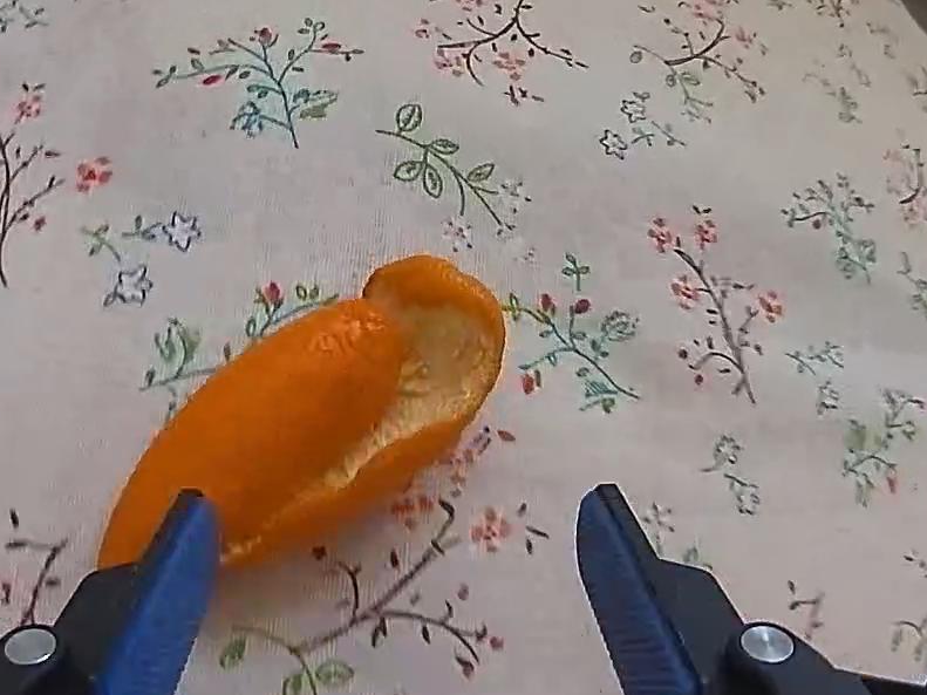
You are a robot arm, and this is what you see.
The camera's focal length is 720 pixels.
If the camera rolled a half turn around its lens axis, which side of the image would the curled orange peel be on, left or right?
right
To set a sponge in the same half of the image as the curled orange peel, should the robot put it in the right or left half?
left
